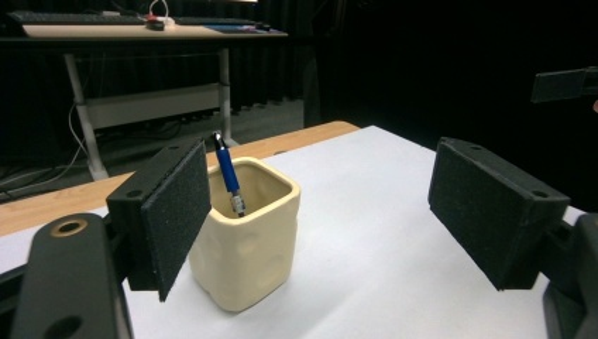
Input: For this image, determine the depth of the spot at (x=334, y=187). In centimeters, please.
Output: Roughly 47.1 centimeters.
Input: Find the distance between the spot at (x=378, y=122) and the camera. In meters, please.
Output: Roughly 1.392 meters.
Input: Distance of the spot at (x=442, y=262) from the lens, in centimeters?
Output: Roughly 35.2 centimeters.
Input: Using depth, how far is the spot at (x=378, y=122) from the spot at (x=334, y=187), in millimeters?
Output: Roughly 1000 millimeters.
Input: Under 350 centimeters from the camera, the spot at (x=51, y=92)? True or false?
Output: True.
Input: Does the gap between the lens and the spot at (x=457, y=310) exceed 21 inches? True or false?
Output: False.
